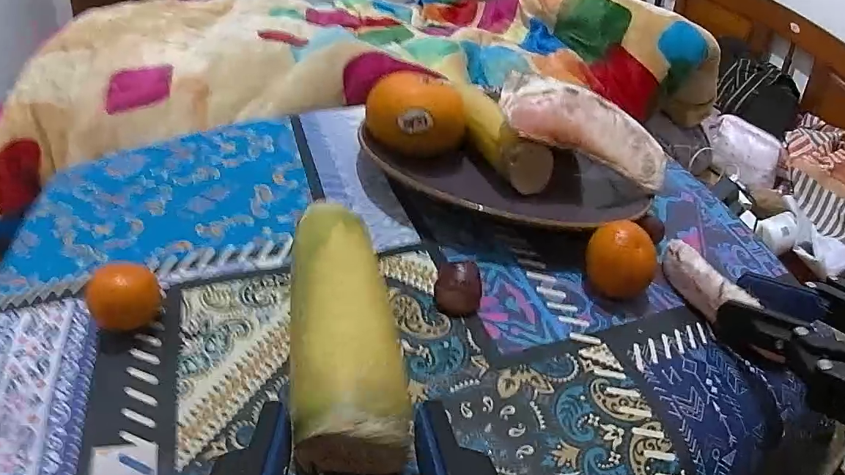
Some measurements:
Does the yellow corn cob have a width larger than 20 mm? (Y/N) Y
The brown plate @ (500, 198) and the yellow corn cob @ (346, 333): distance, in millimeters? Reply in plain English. Roughly 157 mm in a straight line.
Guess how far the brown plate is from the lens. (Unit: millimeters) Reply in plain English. Roughly 244 mm.
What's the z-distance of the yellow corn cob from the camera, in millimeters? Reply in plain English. Its depth is about 132 mm.
